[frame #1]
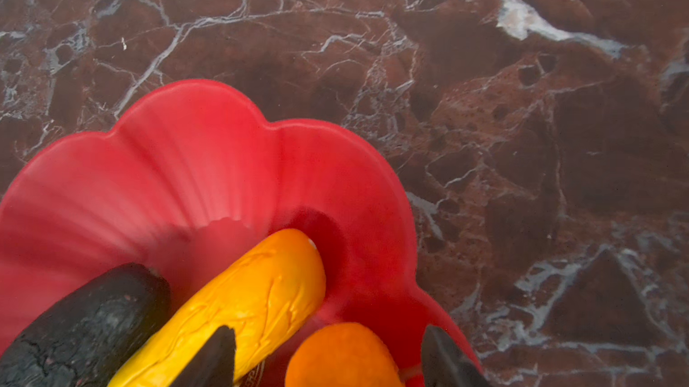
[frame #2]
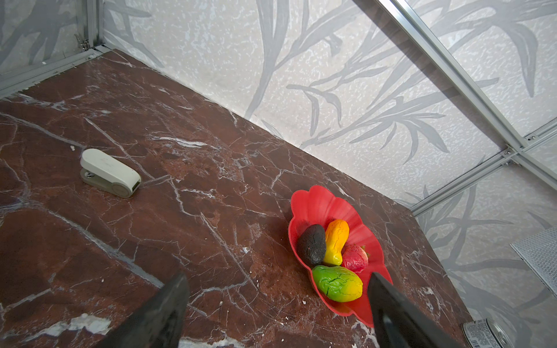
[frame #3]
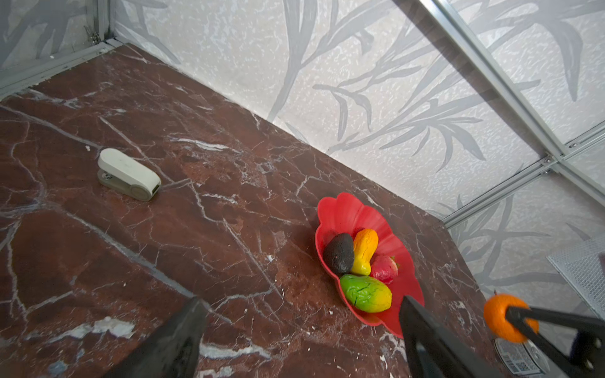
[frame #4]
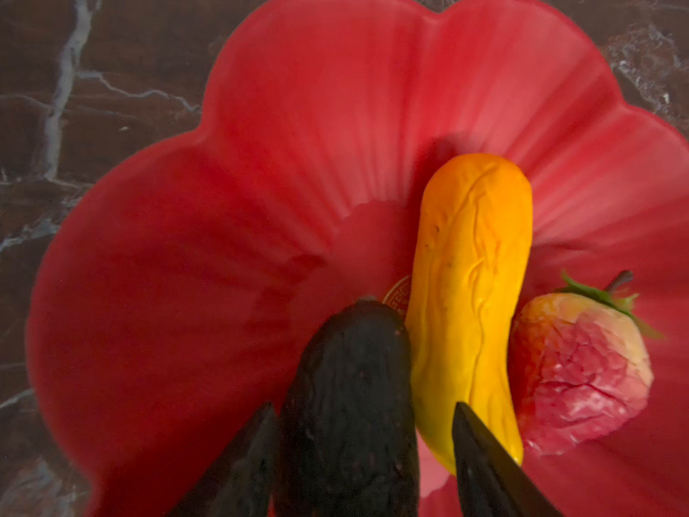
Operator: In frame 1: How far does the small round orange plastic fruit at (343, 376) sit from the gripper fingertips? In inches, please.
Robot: Roughly 0.9in.
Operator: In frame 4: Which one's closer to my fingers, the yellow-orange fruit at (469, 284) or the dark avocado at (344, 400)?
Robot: Nearer: the dark avocado
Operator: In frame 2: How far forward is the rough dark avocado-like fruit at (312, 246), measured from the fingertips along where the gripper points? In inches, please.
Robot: About 7.2in along the axis.
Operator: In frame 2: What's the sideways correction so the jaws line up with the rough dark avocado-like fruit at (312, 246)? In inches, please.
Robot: 2.5in right, approximately.
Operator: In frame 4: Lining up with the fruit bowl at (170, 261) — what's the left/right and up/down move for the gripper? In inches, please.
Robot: Roughly 2.3in left and 1.7in up.
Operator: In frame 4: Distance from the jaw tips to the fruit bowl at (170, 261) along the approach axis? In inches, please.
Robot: I'd say 0.7in.
